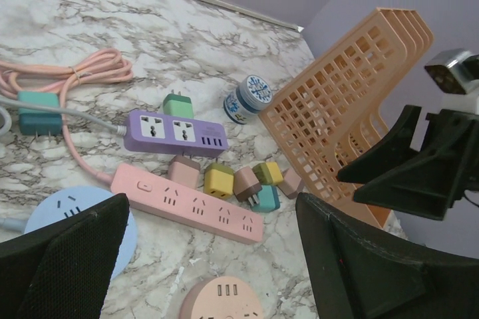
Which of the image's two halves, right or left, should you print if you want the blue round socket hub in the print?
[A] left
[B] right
[A]
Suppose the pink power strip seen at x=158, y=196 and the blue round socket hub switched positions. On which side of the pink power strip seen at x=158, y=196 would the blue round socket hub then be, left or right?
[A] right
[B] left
[A]
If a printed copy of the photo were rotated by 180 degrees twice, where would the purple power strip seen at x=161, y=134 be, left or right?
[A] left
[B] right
[A]
